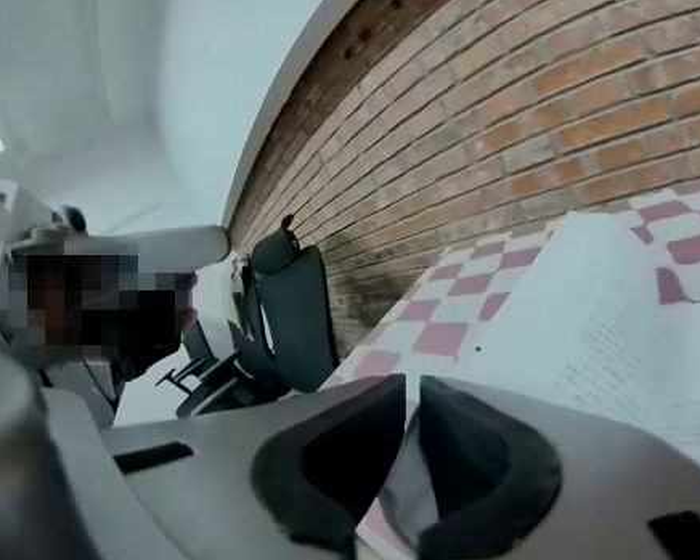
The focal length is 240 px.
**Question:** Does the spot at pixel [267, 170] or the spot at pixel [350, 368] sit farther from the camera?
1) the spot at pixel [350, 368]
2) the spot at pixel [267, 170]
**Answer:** 2

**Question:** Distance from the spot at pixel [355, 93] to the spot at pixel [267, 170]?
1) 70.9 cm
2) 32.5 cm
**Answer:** 1

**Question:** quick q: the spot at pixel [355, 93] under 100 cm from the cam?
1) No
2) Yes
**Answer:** 2

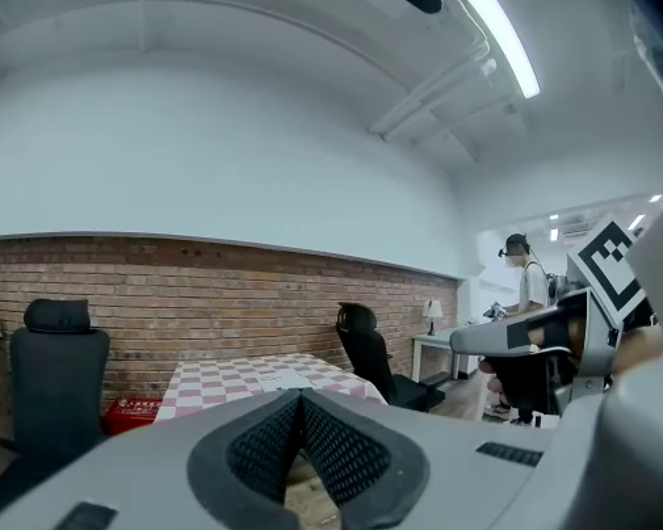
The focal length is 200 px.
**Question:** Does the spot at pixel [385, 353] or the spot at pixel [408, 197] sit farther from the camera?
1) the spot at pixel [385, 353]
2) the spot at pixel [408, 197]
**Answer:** 2

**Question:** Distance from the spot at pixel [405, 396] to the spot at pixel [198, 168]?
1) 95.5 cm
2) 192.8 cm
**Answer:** 2

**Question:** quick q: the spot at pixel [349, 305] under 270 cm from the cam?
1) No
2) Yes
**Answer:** 2

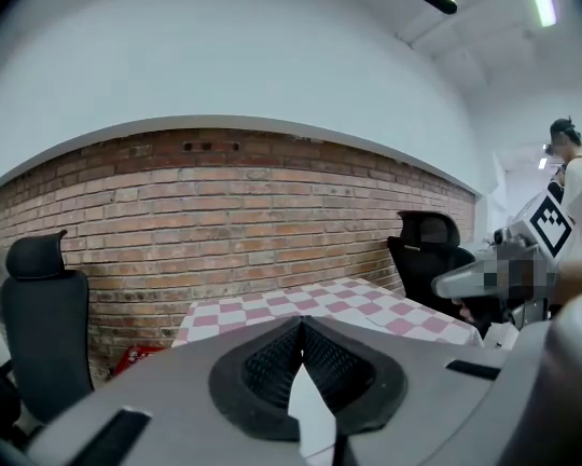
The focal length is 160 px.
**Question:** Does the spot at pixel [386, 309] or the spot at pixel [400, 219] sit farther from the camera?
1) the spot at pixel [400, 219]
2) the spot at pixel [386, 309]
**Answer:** 1

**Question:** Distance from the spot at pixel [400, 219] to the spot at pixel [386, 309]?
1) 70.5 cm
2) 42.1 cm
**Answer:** 1

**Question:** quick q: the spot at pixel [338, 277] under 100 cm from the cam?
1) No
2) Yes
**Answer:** 2

